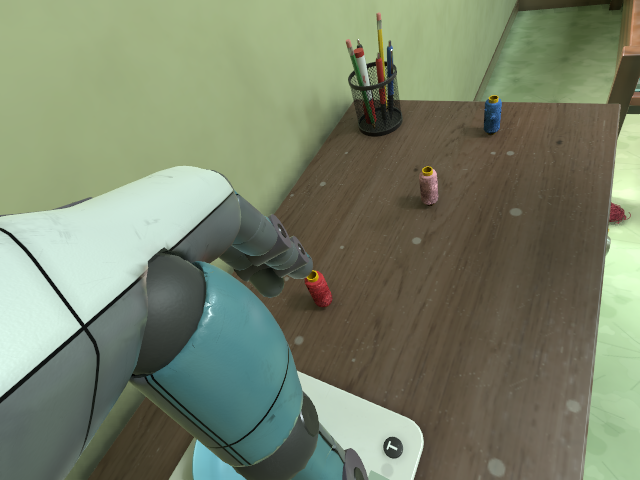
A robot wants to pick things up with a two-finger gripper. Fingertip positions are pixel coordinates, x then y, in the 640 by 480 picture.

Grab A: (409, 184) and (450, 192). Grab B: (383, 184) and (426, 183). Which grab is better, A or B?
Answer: A

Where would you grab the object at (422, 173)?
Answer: [[412, 190], [445, 186]]

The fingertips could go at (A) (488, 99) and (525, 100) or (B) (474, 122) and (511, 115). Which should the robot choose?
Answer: B

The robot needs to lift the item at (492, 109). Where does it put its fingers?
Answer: [[477, 117], [508, 115]]

